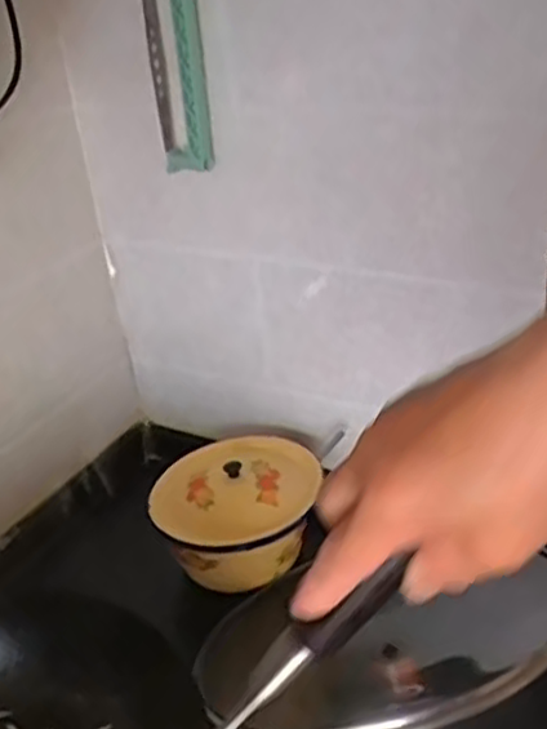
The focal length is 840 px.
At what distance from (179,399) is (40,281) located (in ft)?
0.718

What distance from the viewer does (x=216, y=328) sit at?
890 mm

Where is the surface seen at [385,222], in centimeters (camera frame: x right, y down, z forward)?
(9.7, -12.3, 72.5)

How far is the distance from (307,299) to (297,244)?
0.184 ft

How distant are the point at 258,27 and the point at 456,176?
0.209 metres

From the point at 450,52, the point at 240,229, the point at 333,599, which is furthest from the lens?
the point at 240,229

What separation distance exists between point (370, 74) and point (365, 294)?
194mm

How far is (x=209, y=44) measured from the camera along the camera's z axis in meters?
0.752

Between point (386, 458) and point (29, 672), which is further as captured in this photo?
point (29, 672)

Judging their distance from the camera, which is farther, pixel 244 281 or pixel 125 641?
pixel 244 281

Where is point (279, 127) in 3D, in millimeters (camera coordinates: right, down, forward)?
(5, -209, 743)

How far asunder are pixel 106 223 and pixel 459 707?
0.600 m

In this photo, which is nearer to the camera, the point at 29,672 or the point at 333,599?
the point at 333,599

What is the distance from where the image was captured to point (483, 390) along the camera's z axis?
11.10 inches

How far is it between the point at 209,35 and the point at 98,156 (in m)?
0.200

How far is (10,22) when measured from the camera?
0.745 m

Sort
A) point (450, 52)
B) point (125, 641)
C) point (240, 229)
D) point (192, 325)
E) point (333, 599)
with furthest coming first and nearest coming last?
point (192, 325) → point (240, 229) → point (450, 52) → point (125, 641) → point (333, 599)

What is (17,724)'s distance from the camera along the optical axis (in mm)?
585

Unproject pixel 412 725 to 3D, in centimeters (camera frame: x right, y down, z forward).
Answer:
(9.0, 23.3, 53.9)

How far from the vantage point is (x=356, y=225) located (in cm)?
74.1

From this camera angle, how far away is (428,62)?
65.5 centimetres

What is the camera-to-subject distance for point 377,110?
69.2cm

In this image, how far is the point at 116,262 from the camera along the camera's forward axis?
91.4 cm
